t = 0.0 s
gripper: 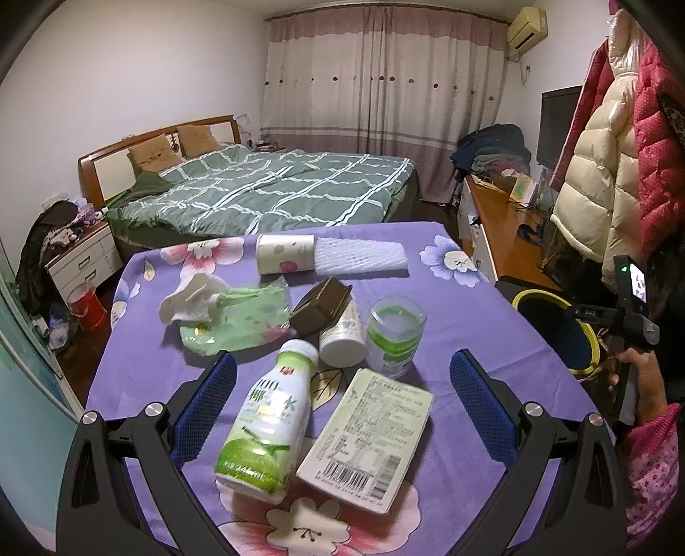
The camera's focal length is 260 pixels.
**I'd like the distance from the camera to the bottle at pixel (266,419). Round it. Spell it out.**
seventeen centimetres

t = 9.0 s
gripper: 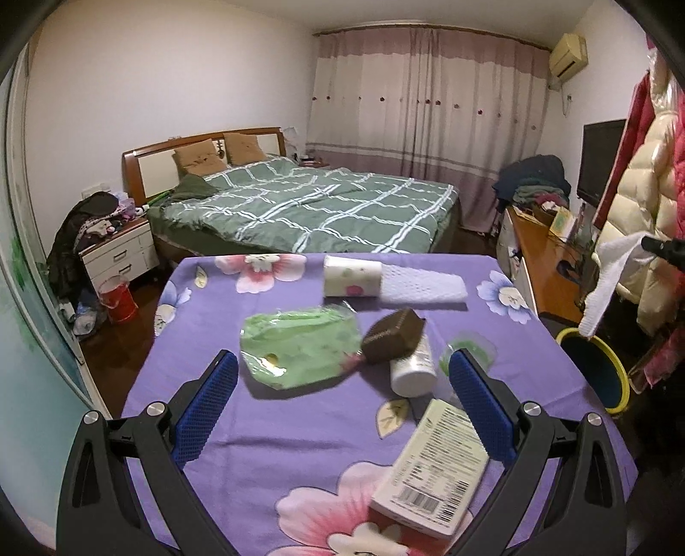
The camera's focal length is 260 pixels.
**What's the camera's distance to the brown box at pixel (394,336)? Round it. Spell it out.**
twenty-six centimetres

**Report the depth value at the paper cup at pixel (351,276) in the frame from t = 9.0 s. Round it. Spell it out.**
thirty-eight centimetres

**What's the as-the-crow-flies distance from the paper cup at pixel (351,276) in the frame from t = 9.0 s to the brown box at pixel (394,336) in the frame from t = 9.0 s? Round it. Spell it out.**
fourteen centimetres

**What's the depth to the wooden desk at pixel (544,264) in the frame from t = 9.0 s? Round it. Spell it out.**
ninety-five centimetres

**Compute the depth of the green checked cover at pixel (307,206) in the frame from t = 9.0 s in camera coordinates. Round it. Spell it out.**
one hundred thirty-six centimetres

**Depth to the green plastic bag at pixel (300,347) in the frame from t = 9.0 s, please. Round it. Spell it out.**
twenty-nine centimetres

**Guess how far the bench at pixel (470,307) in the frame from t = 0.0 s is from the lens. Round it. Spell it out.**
thirty-five centimetres

